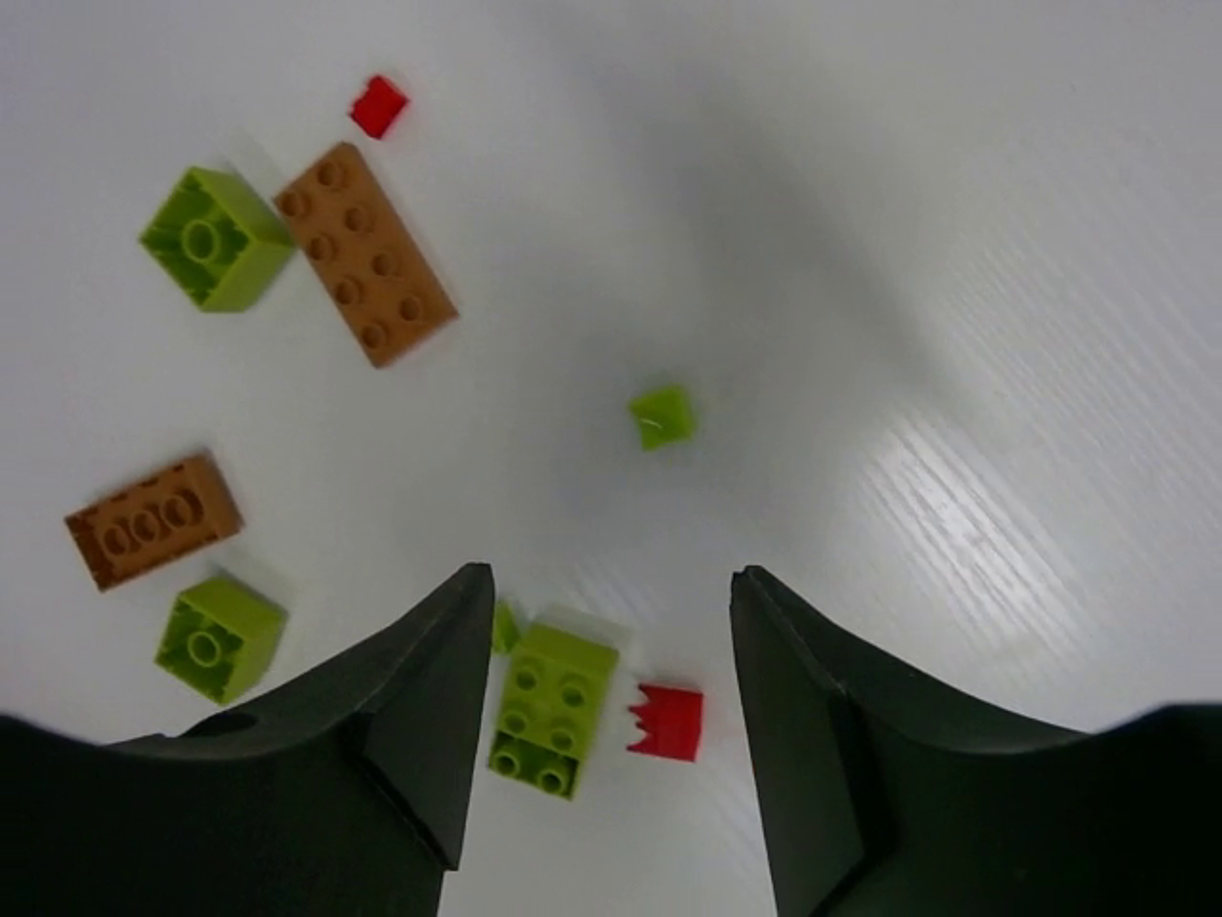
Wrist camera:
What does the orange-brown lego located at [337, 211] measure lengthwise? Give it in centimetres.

Around 6.3 centimetres long.

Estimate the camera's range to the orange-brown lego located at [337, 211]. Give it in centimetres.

Depth: 23.2 centimetres.

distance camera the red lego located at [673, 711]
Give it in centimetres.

Roughly 23.7 centimetres.

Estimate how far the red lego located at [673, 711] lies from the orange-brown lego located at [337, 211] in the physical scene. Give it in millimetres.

That's roughly 188 millimetres.

